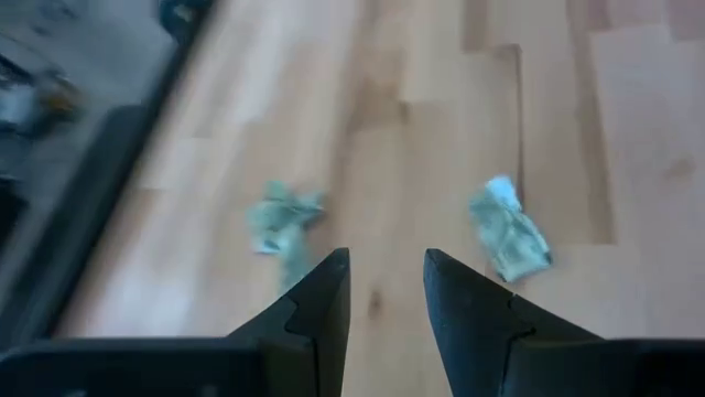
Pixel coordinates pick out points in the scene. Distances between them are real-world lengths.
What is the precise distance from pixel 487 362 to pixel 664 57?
0.839 feet

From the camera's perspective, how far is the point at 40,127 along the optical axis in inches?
91.69

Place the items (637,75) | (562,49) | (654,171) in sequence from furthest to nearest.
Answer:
(562,49) > (637,75) > (654,171)

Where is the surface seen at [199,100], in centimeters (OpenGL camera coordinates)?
(-16.8, 10.8, -38.2)

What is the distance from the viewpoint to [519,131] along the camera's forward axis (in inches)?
9.13

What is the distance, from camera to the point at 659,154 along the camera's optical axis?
7.70 inches

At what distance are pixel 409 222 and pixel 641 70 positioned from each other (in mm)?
173

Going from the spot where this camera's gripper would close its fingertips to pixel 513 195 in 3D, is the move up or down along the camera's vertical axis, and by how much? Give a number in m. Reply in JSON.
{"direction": "up", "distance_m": 0.023}

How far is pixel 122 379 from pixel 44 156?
113.75 inches

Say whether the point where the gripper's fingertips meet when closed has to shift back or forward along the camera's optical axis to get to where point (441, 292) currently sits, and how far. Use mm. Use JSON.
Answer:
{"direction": "back", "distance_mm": 20}

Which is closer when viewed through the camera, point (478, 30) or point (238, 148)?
point (478, 30)

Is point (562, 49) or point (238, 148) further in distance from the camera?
point (238, 148)

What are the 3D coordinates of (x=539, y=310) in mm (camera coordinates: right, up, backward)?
(35, -21, -68)

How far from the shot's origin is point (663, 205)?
18.4 centimetres

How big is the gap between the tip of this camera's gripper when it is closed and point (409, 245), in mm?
118

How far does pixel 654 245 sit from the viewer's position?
178mm

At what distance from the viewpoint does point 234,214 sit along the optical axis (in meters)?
0.291

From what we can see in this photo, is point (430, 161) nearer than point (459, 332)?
No

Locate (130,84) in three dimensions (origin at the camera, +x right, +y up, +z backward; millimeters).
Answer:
(-1406, 732, -2206)

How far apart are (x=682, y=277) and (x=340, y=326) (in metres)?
0.181

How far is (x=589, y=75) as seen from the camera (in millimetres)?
232

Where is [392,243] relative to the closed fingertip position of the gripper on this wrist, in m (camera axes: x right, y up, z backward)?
(0.014, -0.007, -0.120)

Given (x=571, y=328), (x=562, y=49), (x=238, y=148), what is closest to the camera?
(x=571, y=328)

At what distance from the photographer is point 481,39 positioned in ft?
0.912

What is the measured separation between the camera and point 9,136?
2.271 metres

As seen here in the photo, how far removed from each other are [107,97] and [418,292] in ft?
8.798

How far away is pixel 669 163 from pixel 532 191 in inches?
2.74
